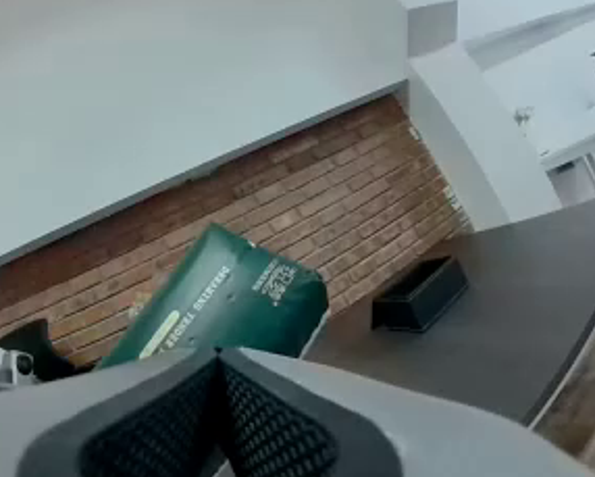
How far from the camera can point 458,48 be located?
1.32 m

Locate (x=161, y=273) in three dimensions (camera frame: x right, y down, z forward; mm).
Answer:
(-441, 125, 965)

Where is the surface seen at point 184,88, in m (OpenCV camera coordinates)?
(-0.377, -0.520, 0.955)

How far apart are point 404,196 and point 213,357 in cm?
130.7

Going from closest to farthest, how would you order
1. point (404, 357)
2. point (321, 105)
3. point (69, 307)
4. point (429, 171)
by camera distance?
1. point (404, 357)
2. point (69, 307)
3. point (321, 105)
4. point (429, 171)

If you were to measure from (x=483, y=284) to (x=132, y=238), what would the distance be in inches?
40.36

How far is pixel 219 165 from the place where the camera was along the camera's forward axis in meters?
1.08

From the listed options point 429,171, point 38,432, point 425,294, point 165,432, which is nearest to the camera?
point 38,432

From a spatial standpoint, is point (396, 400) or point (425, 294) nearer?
point (396, 400)

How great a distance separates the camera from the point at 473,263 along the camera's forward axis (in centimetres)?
90.7

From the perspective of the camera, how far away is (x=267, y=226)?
1.10 meters

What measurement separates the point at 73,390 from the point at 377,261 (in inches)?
47.37

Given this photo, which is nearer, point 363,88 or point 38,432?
point 38,432

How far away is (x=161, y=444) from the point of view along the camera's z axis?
0.245 feet

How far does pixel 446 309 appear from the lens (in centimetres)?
73.5

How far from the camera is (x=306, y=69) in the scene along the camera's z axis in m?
1.11

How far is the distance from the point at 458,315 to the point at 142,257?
90.9 cm

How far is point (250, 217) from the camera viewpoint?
1091 mm

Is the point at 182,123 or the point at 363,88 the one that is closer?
the point at 182,123

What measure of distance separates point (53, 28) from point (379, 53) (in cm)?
139.1

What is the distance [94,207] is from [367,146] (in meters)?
1.06

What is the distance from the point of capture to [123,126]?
2.855ft

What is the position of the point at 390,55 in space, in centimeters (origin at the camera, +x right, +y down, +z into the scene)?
(43.5, -77.7, 125.3)
